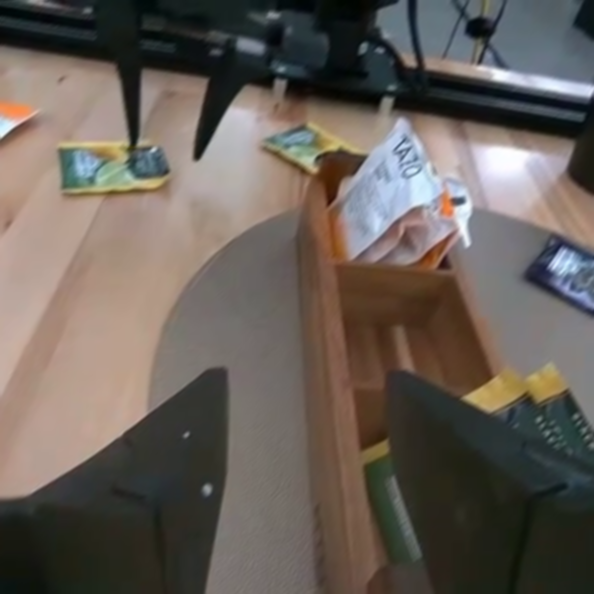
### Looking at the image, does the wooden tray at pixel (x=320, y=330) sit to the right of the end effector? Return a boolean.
true

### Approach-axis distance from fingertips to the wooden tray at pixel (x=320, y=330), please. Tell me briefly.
125 millimeters from the fingertips.

